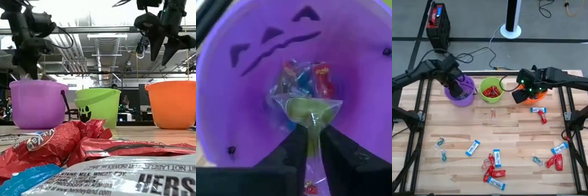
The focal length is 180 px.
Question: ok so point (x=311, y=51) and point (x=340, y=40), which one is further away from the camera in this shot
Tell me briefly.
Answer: Looks like point (x=311, y=51).

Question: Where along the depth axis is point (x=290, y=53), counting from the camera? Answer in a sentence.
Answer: I'd estimate 240 mm.

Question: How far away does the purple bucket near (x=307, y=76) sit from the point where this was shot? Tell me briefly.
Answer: Roughly 245 mm from the viewpoint.

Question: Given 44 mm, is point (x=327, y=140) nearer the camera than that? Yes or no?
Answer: No.

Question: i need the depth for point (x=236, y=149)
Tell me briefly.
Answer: Roughly 160 mm from the viewpoint.

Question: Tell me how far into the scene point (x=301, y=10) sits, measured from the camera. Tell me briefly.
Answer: 159 mm.

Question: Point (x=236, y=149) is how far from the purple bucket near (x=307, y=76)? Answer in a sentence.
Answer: I get 135 mm.

